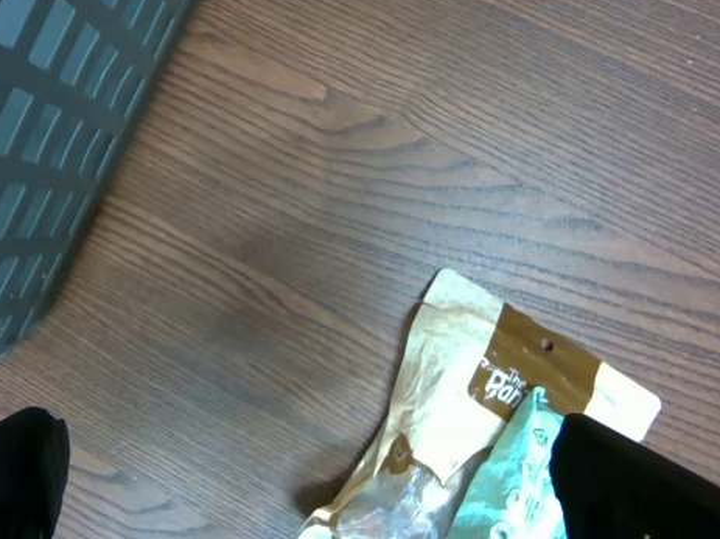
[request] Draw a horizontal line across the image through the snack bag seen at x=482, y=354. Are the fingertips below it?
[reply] Yes.
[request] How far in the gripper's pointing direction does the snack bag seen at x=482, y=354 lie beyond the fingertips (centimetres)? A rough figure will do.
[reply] Around 18 centimetres to go.
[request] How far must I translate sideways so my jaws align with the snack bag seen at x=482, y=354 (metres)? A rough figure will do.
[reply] Something like 0.11 metres to the right.
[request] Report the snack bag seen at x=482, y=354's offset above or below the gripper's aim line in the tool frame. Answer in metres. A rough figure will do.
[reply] The gripper should go 0.11 metres down.
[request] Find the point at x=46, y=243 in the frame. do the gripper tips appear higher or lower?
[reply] The gripper tips are lower in the frame.
